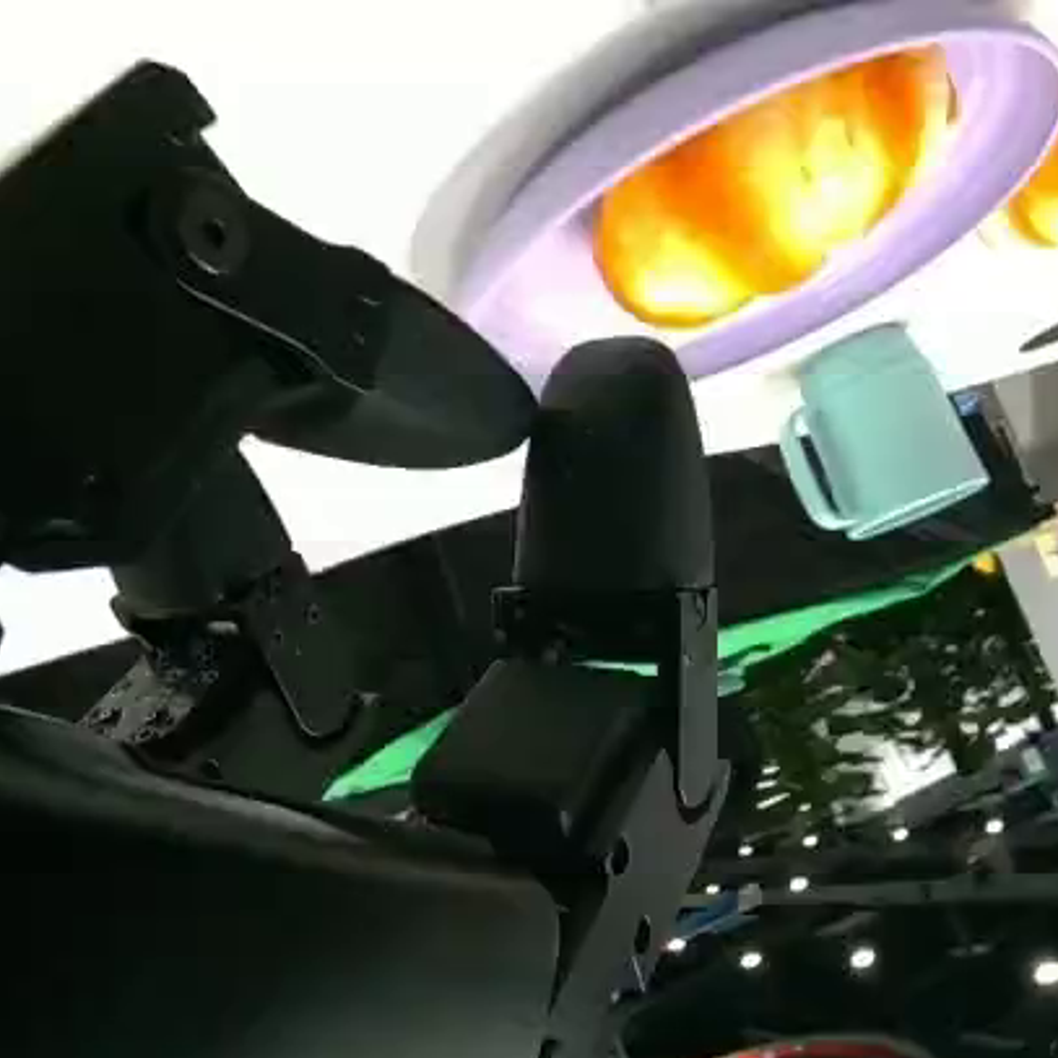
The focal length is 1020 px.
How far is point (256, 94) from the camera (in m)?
0.20
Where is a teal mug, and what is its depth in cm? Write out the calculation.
Location: (892, 461)
Edge pixels: (788, 475), (950, 397)
Size in the image = sqrt((950 - 788)**2 + (475 - 397)**2) = 180 px
Physical size ~ 9.2 cm
Depth = focal length * physical size / size in the image = 1020 * 9.2 / 180 = 52.1 cm
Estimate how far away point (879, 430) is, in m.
0.52
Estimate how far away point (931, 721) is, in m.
4.62
